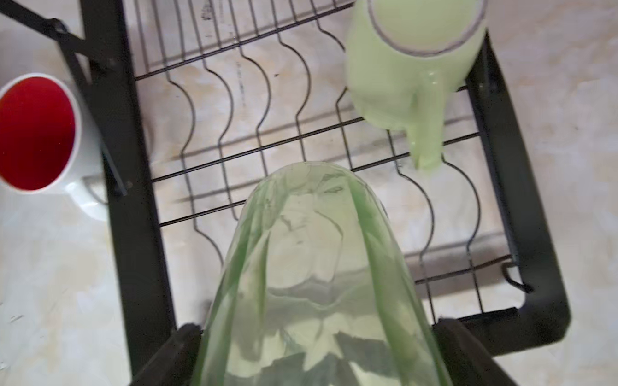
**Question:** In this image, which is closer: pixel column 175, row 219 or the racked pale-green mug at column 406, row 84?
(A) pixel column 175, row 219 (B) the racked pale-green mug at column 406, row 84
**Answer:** (B) the racked pale-green mug at column 406, row 84

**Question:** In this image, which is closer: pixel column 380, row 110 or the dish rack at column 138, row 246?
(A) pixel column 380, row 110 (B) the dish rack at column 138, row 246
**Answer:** (A) pixel column 380, row 110

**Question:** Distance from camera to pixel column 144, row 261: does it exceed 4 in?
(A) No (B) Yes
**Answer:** (B) Yes

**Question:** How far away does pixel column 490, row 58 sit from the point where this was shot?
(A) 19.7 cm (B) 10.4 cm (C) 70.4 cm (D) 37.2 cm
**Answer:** (A) 19.7 cm

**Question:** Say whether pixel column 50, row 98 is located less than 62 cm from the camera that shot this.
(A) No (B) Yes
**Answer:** (B) Yes

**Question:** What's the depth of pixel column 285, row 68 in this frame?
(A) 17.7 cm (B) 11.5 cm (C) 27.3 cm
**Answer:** (C) 27.3 cm

